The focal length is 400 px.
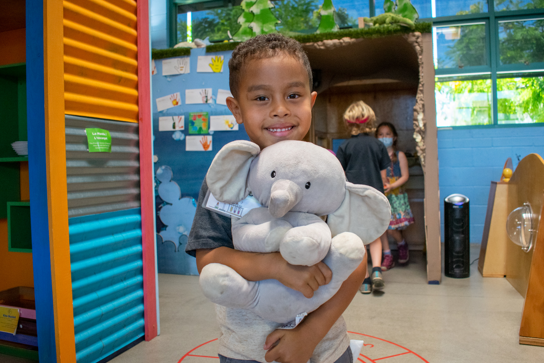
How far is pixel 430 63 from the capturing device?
315cm

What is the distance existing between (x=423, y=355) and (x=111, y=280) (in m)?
1.65

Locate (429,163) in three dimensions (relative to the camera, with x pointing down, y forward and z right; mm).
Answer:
(-143, 3198, 1284)

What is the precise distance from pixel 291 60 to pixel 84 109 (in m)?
1.34

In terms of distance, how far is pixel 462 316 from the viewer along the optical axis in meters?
2.55

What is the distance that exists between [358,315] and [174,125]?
2334 millimetres

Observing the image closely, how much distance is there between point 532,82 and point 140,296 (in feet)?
15.6

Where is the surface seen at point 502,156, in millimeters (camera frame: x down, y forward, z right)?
(-288, 4562, 2690)

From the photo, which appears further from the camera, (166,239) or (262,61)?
(166,239)

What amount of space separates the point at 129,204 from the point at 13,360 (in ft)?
3.25

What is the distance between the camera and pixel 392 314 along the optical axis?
8.58ft

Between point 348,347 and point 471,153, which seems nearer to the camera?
point 348,347

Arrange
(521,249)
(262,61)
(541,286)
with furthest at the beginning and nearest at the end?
(521,249)
(541,286)
(262,61)

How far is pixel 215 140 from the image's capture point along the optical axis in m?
3.63

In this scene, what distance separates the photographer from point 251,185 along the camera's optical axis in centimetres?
86

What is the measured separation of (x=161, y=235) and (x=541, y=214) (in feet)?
9.87

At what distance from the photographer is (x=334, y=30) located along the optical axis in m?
3.45

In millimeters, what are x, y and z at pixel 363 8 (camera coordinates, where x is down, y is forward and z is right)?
(-2207, 5013, 1171)

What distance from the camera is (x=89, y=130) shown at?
1.90m

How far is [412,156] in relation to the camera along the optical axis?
4427mm

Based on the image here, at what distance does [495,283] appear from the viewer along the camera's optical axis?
127 inches

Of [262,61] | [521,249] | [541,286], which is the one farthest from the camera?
[521,249]
